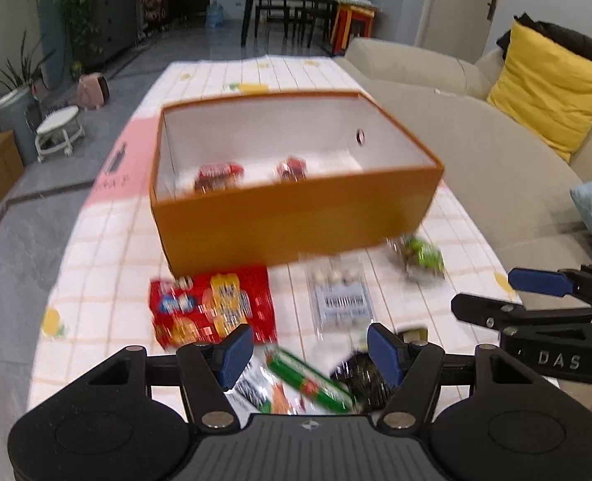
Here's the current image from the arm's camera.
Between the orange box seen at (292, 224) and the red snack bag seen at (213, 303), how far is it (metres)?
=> approximately 0.104 m
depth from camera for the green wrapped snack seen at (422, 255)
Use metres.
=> approximately 0.310 m
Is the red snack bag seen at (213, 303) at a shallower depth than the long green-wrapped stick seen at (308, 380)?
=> no
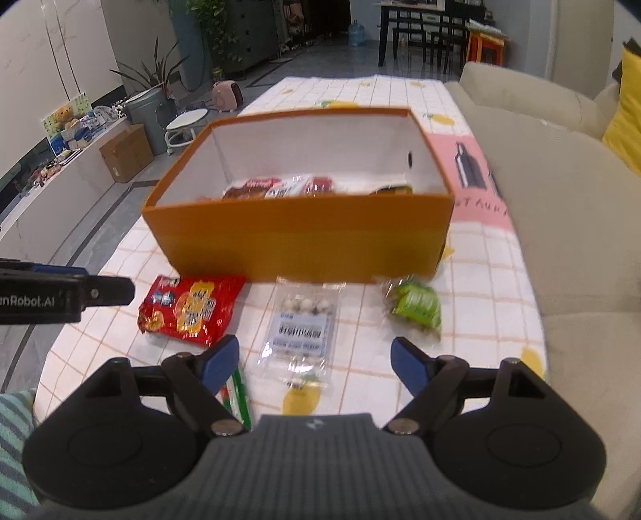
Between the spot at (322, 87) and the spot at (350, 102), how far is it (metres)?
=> approximately 0.178 m
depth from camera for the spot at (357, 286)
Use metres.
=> approximately 0.320 m
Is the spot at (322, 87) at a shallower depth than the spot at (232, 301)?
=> no
